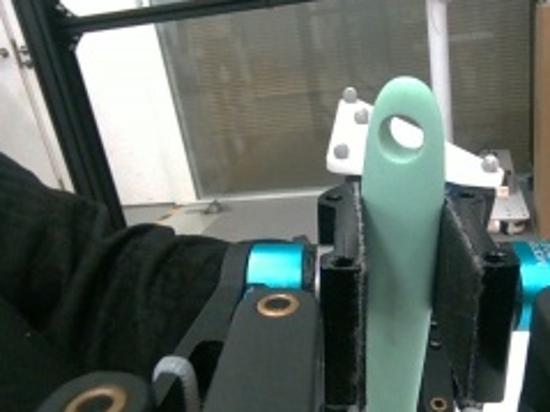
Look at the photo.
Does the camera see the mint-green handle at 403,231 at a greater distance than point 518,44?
No

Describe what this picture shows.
A black gripper with an object clamped between its jaws, with dark fabric on the left and a glass panel with blinds in the background.

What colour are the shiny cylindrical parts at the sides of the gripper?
Bright blue

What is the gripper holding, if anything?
A green handle with a hole in its end

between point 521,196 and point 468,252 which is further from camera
Point 521,196

